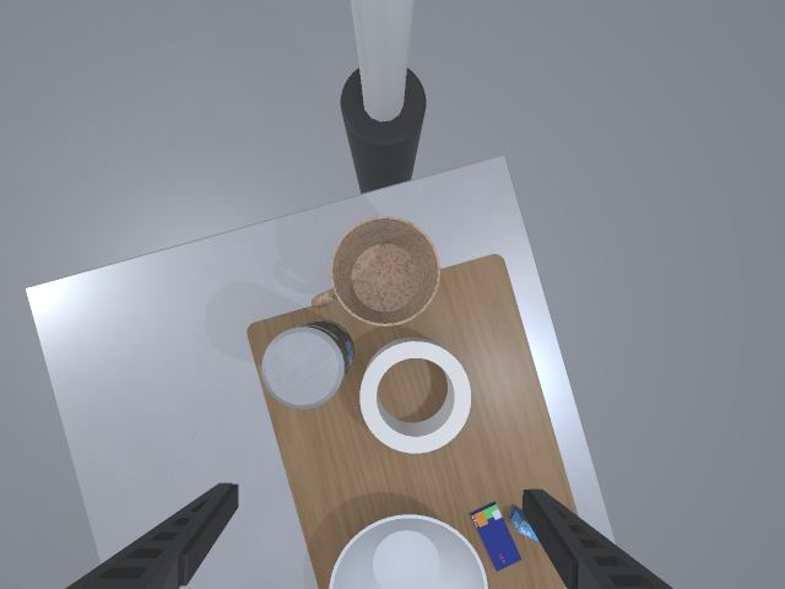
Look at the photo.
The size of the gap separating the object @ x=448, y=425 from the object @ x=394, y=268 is 2.5 centimeters.
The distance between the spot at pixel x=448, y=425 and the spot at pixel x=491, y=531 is 14.0 centimeters.
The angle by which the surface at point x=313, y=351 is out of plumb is 90°.
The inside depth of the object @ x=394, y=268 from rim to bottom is 10.4 centimeters.
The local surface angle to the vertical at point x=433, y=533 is 42°.
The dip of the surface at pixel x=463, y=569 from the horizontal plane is 51°.
